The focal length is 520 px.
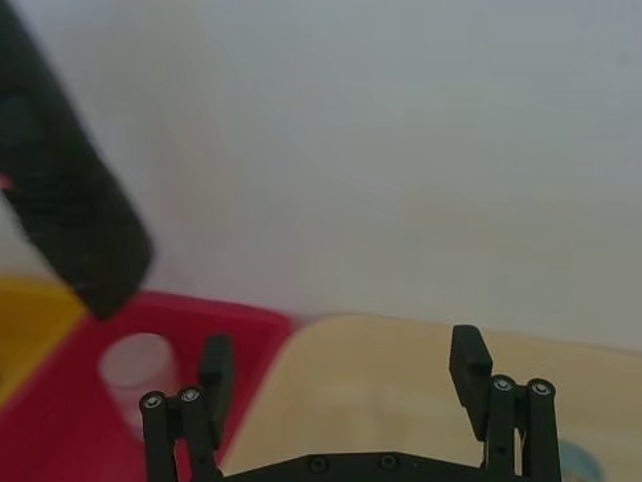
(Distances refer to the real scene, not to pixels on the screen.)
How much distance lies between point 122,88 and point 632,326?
0.387 metres

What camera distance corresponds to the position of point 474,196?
0.332m

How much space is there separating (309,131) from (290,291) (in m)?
0.144

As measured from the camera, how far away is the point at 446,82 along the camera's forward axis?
29.6 centimetres

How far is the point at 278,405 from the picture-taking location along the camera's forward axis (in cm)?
37.9

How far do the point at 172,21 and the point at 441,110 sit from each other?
17.6cm

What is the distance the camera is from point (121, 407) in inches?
15.11

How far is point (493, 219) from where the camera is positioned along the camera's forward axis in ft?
1.107

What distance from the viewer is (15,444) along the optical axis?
373 mm

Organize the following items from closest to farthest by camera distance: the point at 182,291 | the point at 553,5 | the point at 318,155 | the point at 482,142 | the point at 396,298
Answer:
1. the point at 553,5
2. the point at 482,142
3. the point at 318,155
4. the point at 396,298
5. the point at 182,291

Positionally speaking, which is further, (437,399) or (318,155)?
(437,399)

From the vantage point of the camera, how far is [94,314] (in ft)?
0.915

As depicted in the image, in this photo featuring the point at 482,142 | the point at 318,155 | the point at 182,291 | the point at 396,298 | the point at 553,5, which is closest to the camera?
the point at 553,5

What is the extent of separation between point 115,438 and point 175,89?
0.919 ft

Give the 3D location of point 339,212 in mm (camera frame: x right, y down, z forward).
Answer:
(13, -20, 370)

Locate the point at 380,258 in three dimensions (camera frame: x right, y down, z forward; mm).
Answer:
(44, 13, 383)

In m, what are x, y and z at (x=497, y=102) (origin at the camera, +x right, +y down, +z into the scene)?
(0.100, -0.079, 0.294)

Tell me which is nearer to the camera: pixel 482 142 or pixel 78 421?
pixel 482 142

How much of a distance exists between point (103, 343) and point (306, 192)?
23.7 centimetres

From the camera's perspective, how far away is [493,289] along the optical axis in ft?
1.211

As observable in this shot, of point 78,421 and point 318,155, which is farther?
point 78,421

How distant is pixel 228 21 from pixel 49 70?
132 mm

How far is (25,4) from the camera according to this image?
34.4 centimetres
